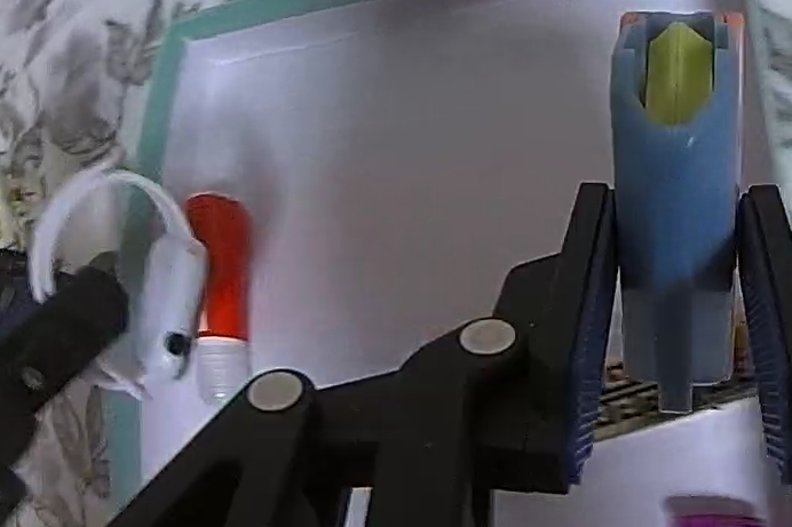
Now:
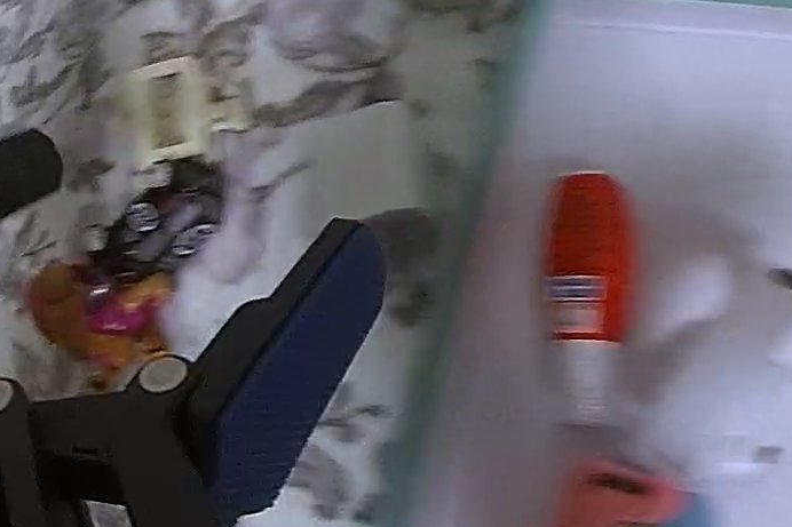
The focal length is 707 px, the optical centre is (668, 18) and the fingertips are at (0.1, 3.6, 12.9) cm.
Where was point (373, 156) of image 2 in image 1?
[88, 213]
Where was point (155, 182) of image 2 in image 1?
out of view
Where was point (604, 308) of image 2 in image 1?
[214, 312]
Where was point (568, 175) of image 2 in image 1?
[190, 200]
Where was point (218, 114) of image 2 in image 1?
[21, 209]
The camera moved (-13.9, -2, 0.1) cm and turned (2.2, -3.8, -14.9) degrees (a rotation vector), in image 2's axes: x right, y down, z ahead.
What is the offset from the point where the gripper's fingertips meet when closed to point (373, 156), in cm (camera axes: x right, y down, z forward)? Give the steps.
Same point in image 1: (88, 213)
Lens distortion: too large to triangulate
Estimated depth ~ 24.7 cm
Right of the camera ~ -11.2 cm
Down from the camera ~ 5.2 cm
Offset = (right, down, depth) - fingertips = (-11.2, 5.2, 24.7) - (0.1, 3.6, 12.9) = (-11.3, 1.6, 11.8) cm
Is that point where the fingertips would close? no
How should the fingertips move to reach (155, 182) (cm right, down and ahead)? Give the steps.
Same point in image 1: out of view, so can't triangulate
Estimated depth ~ 21.6 cm
Right of the camera ~ -20.0 cm
Down from the camera ~ 6.4 cm
Offset = (right, down, depth) - fingertips = (-20.0, 6.4, 21.6) - (0.1, 3.6, 12.9) = (-20.1, 2.8, 8.7) cm
Is that point where the fingertips would close? no
